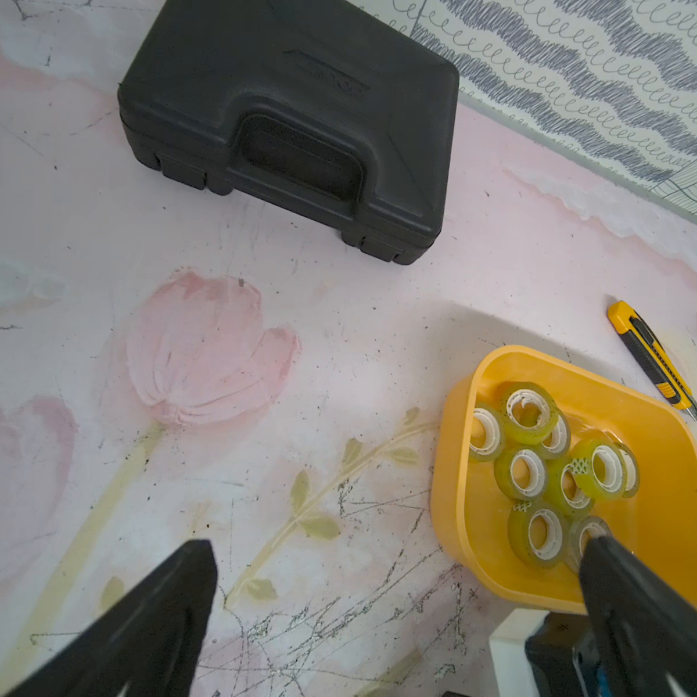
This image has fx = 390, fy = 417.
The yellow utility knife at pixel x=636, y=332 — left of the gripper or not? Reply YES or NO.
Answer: NO.
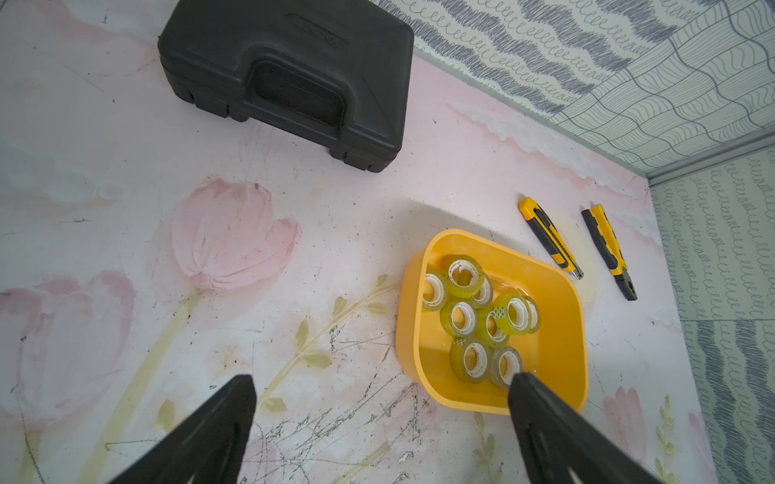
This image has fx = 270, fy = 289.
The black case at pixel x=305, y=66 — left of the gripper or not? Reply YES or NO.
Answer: YES.
